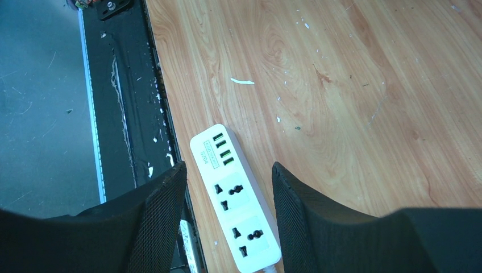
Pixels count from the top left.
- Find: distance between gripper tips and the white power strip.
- Roughly 12.1 cm.
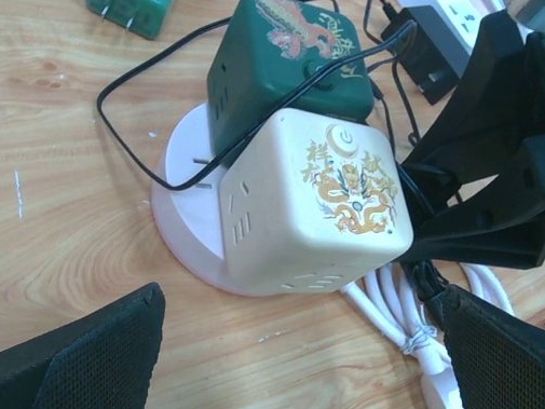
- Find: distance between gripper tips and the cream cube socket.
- Roughly 2.8 cm.
